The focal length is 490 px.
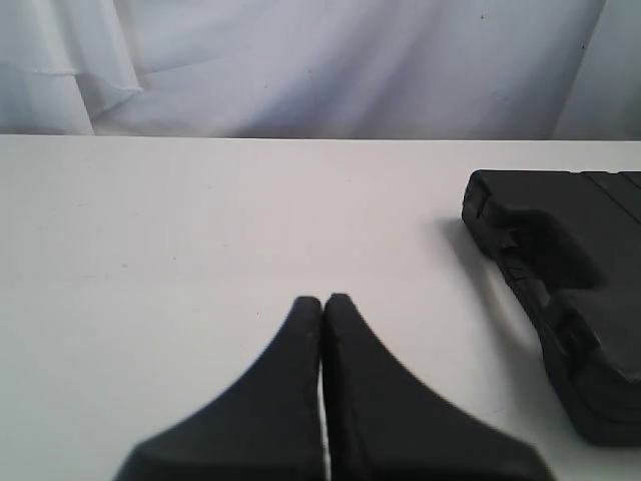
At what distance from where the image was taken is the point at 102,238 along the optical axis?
474mm

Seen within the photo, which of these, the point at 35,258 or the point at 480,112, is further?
the point at 480,112

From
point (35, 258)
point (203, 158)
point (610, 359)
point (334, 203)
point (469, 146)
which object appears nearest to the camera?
point (610, 359)

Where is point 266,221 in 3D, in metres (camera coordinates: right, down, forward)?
(-0.053, 0.004, 0.505)

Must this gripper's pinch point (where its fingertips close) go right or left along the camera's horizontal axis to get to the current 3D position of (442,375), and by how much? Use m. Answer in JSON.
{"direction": "right", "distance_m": 0.083}

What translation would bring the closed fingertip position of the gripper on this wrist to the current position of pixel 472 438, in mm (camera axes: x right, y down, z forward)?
(17, -5, -60)

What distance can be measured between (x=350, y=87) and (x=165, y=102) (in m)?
0.308

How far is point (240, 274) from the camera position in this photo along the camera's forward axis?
0.431m

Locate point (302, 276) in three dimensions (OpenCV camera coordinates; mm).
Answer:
(-14, 51, 431)

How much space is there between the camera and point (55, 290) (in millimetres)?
411

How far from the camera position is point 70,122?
2.523ft

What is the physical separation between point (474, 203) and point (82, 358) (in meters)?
0.354

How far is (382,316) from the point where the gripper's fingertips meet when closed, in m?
0.277

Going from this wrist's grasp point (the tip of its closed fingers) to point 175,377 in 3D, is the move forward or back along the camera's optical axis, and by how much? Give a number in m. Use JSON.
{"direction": "forward", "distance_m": 0.218}

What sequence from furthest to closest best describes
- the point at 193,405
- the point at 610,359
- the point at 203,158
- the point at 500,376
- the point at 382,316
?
the point at 203,158 > the point at 382,316 > the point at 500,376 > the point at 193,405 > the point at 610,359

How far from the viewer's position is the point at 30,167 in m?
0.599

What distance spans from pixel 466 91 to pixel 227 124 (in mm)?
411

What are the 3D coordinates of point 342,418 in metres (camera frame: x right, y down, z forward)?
(0.004, 0.030, 0.075)

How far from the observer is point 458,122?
877mm

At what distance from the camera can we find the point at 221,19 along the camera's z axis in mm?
759

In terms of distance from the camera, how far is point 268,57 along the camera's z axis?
787 mm

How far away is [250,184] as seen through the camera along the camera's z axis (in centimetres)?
57.5

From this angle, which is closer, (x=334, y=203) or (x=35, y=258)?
(x=35, y=258)

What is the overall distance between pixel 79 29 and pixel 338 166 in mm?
446

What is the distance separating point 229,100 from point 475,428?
0.806 m

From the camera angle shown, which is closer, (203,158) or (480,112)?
(203,158)

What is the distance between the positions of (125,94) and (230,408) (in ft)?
2.717
